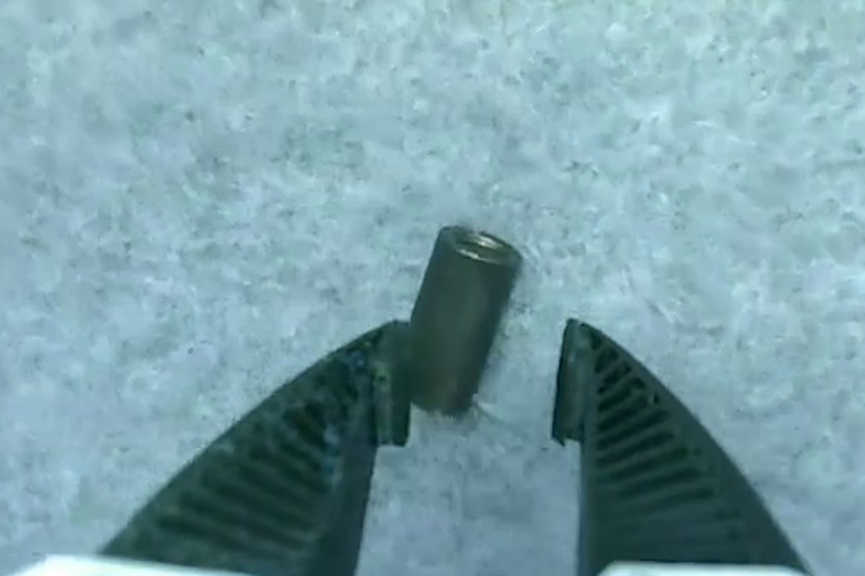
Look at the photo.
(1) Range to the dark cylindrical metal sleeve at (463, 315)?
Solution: ~14.8 cm
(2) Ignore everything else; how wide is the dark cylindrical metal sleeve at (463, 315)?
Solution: ~1.7 cm
